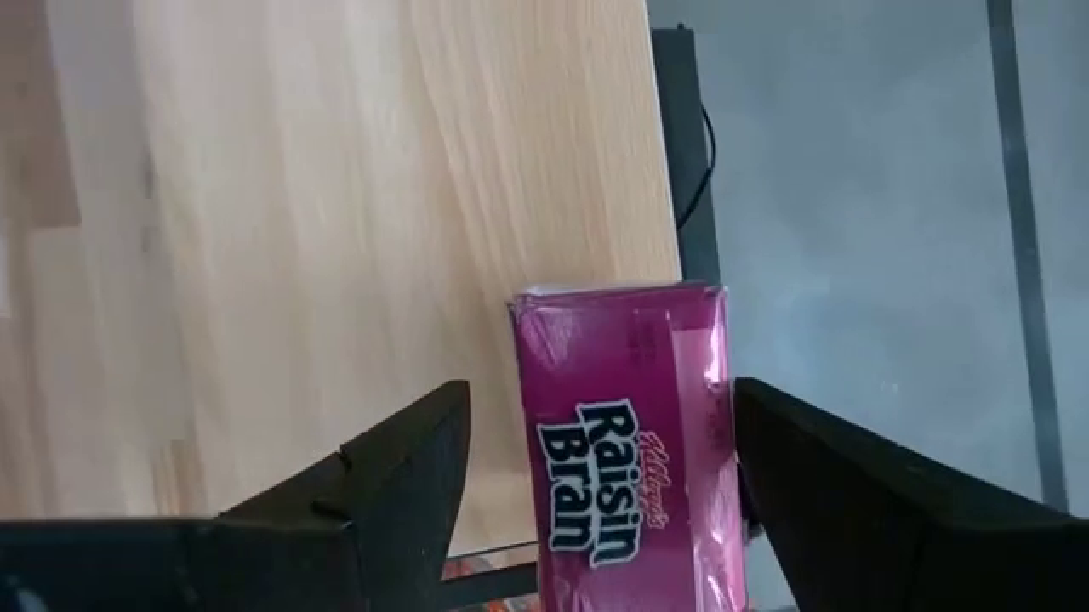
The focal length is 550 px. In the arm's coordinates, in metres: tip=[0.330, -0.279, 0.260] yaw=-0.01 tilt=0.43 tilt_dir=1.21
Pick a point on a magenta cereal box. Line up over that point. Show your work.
Magenta cereal box: at (630, 444)
Where the gripper would land: (608, 400)
Error right in the image ≈ 0.002 m
Error up in the image ≈ -0.008 m
Image right, in the arm's axes = (cos(yaw), sin(yaw)) = (cos(-0.01), sin(-0.01)) = (1.000, -0.010)
Image up, in the arm's axes = (-sin(yaw), cos(yaw)) = (0.010, 1.000)
Move = error right × image right + error up × image up = 0.002 × (1.000, -0.010) + (-0.008) × (0.010, 1.000) = (0.002, -0.008) m
Goal = tip + move = (0.330, -0.279) + (0.002, -0.008) = (0.332, -0.287) m
Length of the move = √(0.002² + (-0.008)²) = 0.008 m
Lined up before the move (within 0.02 m)? 0.008 < 0.02, so yes
